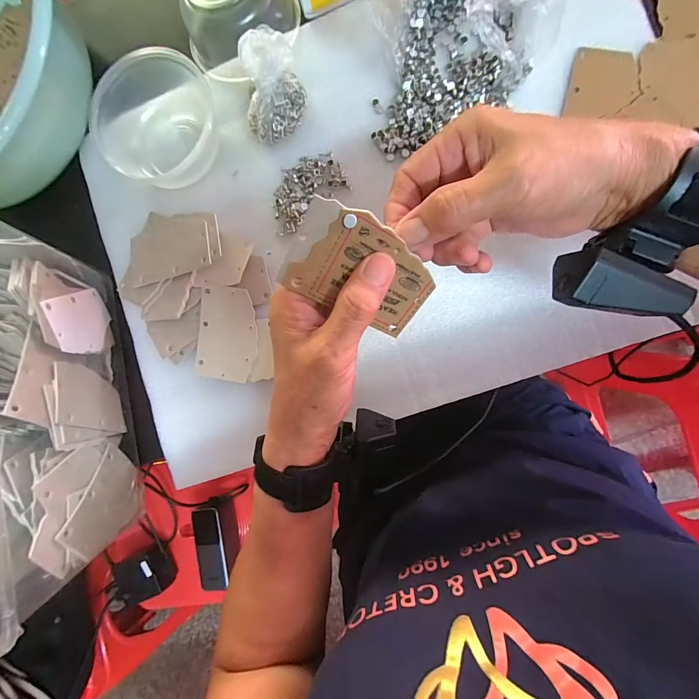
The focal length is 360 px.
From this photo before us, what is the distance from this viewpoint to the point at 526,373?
29.9cm

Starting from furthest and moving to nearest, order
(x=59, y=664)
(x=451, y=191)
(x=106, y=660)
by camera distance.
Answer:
1. (x=106, y=660)
2. (x=59, y=664)
3. (x=451, y=191)

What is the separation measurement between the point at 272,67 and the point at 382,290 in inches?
9.41

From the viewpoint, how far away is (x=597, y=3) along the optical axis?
0.966ft

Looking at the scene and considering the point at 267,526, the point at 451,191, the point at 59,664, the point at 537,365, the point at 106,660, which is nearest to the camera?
the point at 451,191

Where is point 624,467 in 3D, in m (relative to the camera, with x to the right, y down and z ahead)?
(0.275, 0.118, 0.357)

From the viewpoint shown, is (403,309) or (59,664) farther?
(59,664)

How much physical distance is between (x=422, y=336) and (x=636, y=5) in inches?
12.71

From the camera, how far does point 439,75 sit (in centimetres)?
30.9

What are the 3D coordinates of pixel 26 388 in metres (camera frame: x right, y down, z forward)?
(-0.237, 0.028, 0.262)

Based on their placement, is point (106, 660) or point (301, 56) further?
point (106, 660)

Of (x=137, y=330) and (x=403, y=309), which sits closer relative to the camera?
(x=403, y=309)

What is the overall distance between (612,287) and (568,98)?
0.670 ft

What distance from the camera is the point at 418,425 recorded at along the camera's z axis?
0.52 m

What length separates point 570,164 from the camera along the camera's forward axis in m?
0.16

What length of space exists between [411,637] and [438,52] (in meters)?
0.43

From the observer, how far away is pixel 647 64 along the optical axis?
288mm

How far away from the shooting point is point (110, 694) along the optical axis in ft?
3.92

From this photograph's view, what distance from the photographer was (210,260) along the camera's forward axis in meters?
0.32

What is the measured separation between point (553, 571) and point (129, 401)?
37.8 centimetres

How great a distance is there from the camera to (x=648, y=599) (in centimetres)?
15.7

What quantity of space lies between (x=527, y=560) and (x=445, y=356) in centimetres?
15.7

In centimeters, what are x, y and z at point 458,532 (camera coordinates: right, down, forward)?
(7.6, 12.8, 25.1)
